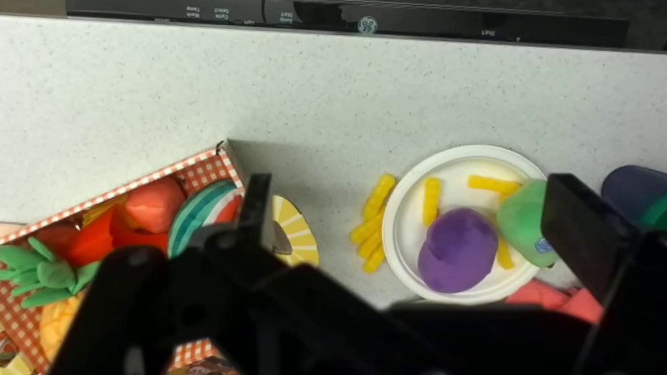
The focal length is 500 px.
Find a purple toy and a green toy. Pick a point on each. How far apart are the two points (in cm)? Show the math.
Purple toy: at (456, 251), depth: about 45.8 cm
Green toy: at (521, 220), depth: about 45.7 cm
Gap in the image plane: about 6.5 cm
Depth gap = 45.8 - 45.7 = 0.1 cm
Straight-line distance = sqrt(gap in the image plane^2 + depth gap^2) = sqrt(6.5^2 + 0.1^2) = 6.5 cm
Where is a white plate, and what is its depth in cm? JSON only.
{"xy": [392, 237], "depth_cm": 50.3}
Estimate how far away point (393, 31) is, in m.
0.52
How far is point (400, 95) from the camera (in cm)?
48.1
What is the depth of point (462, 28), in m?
0.52
